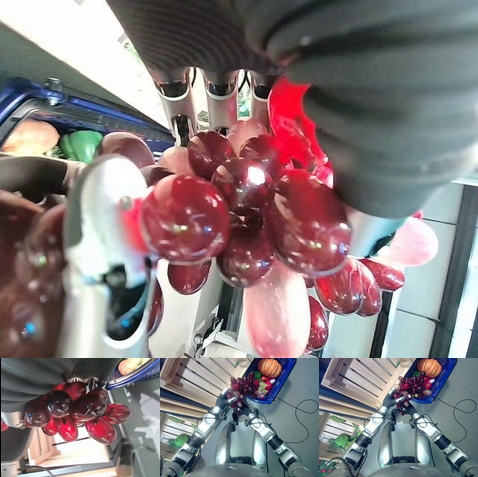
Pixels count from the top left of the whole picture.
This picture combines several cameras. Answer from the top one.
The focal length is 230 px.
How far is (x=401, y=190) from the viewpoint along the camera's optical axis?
59 millimetres

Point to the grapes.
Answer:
[247,194]

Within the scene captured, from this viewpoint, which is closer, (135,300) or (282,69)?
(135,300)

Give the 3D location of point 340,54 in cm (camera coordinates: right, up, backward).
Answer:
(2.0, 2.8, -4.8)

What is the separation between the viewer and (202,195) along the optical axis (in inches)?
2.75

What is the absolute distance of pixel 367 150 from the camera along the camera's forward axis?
0.179 feet

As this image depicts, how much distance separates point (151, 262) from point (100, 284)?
1.3 cm

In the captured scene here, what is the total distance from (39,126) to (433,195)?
52.5 centimetres

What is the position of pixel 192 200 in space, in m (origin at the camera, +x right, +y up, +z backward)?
(-0.015, -0.002, -0.068)

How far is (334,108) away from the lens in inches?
2.20

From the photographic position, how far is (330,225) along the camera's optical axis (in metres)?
0.067

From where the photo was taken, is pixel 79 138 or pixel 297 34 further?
pixel 79 138

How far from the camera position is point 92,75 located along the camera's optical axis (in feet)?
0.833

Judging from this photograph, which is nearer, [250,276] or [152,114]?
[250,276]

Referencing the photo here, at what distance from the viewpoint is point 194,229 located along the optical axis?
0.213 ft

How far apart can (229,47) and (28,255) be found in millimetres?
90

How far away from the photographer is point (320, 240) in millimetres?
67

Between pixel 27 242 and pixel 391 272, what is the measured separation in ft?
0.473
